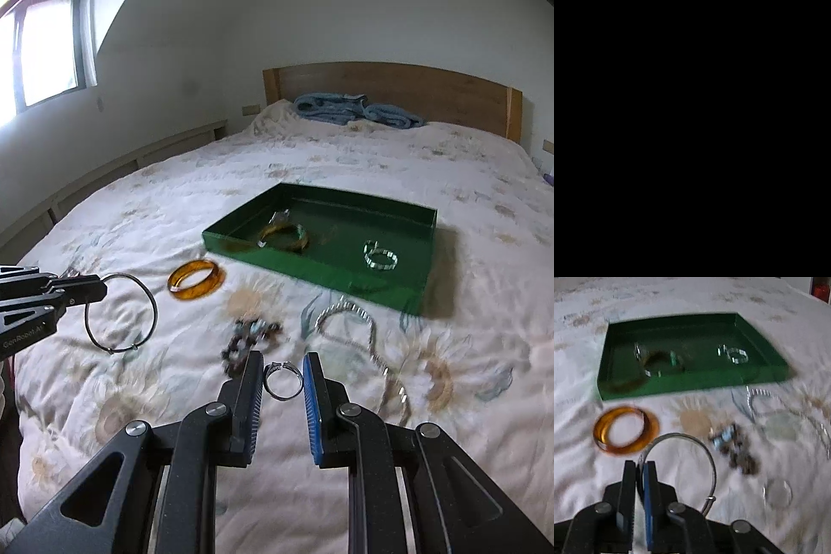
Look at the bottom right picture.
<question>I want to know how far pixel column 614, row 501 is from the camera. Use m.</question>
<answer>0.075 m.</answer>
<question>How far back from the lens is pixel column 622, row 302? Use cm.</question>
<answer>58.1 cm.</answer>
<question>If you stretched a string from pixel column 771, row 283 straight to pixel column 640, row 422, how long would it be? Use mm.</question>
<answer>1017 mm.</answer>
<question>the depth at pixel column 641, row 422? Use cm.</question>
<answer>26.5 cm.</answer>
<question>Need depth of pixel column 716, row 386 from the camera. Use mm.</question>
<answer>312 mm.</answer>
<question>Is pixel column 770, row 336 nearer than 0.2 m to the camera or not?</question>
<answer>No.</answer>
